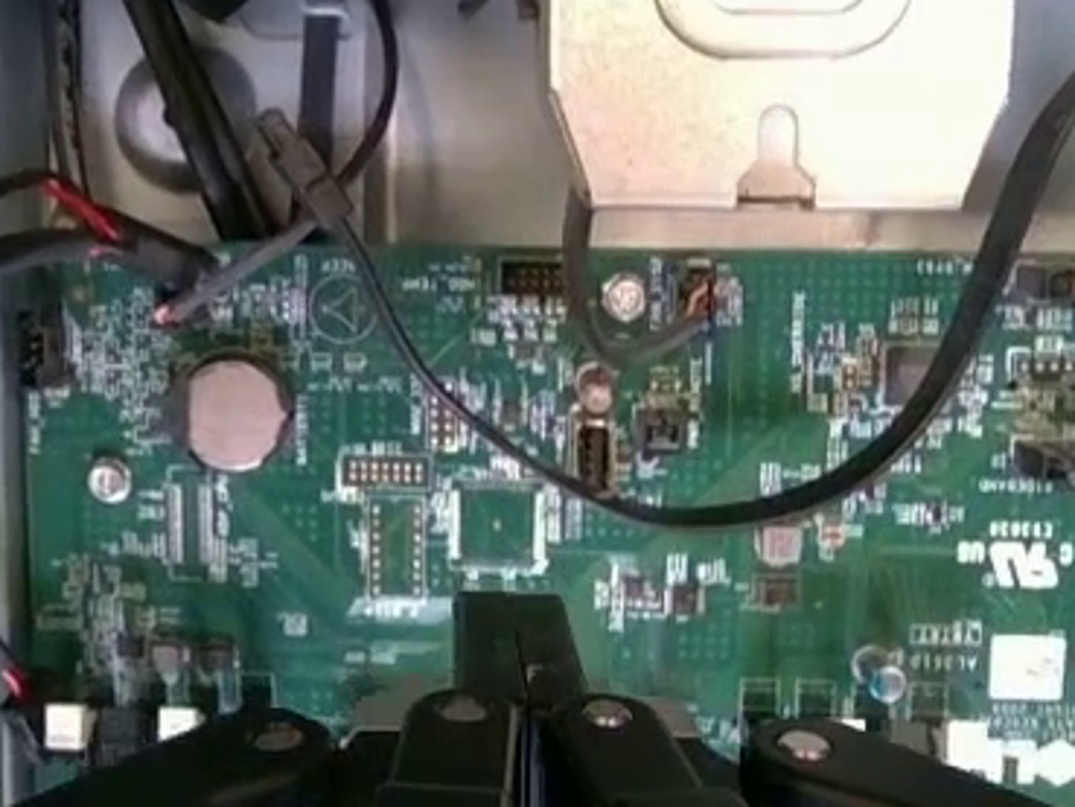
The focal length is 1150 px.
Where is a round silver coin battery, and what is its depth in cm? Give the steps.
Pixel: (234, 409)
Opposite edges: (167, 412), (292, 412)
Size in pixels = 292 - 167 = 125 px
True size ≈ 2.3 cm
Depth = focal length × true size / size in pixels = 1150 × 2.3 / 125 = 21.2 cm
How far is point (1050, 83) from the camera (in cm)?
21.1
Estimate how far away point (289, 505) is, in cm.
21.6
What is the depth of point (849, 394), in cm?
20.7
